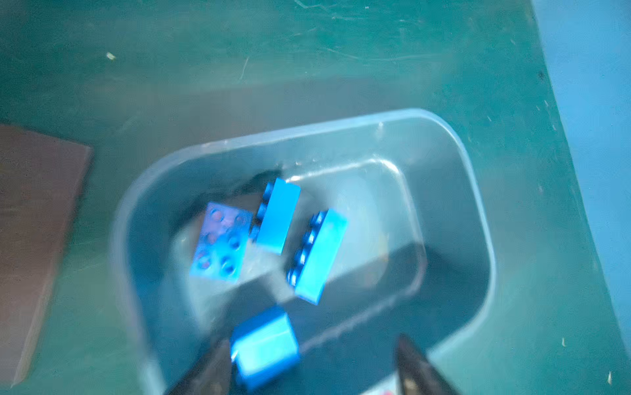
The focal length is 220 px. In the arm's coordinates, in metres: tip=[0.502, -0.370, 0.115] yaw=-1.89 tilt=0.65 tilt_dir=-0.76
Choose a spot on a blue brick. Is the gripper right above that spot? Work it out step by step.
Blue brick: pixel (307, 275)
Spot straight below the gripper: (274, 289)
Gap right in the image ~ 0.019 m
Gap up in the image ~ 0.014 m
Image right, in the arm's axes = (cos(yaw), sin(yaw)) = (cos(-1.89), sin(-1.89)) = (-0.314, -0.949)
Image up, in the arm's axes = (-sin(yaw), cos(yaw)) = (0.949, -0.314)
Move = gap right * image right + gap up * image up = 0.019 * (-0.314, -0.949) + 0.014 * (0.949, -0.314) = (0.007, -0.022) m
New position = tip + move = (0.502, -0.370) + (0.007, -0.022) = (0.509, -0.392) m
Length of the move = sqrt(0.007**2 + (-0.022)**2) = 0.023 m
Lined up (within 0.02 m)? 0.023 >= 0.02, so no
